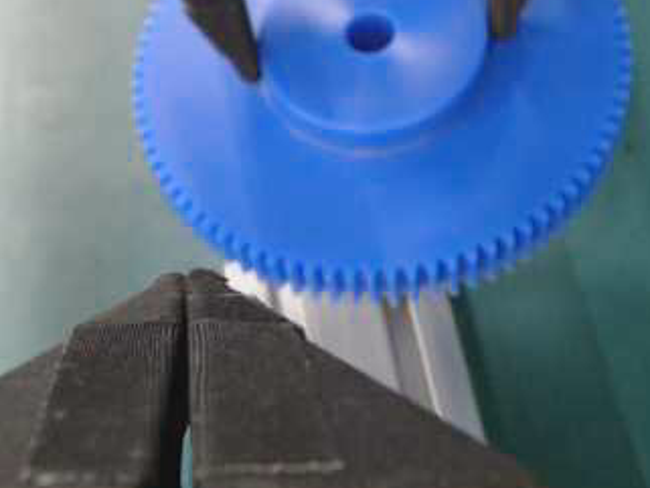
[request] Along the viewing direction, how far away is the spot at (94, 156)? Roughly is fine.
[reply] It's roughly 42 cm from the lens.
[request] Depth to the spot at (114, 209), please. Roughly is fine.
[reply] About 41 cm.
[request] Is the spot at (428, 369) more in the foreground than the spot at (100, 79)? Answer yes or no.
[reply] yes
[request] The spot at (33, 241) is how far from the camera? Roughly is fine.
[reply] The spot at (33, 241) sits about 41 cm away.
